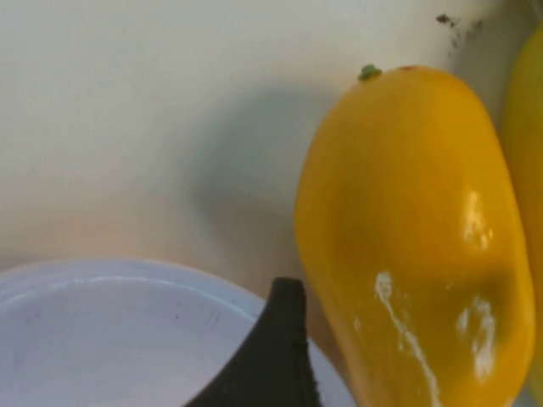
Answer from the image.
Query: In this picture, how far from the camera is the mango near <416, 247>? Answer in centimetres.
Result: approximately 12.9cm
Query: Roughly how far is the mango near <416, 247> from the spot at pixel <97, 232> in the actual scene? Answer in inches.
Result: approximately 4.4in
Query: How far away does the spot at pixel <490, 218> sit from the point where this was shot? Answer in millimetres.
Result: approximately 131mm
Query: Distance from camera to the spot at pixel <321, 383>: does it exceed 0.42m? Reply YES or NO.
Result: NO
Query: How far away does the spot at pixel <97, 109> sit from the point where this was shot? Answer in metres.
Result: approximately 0.176m
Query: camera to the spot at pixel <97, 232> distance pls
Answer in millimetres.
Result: approximately 182mm
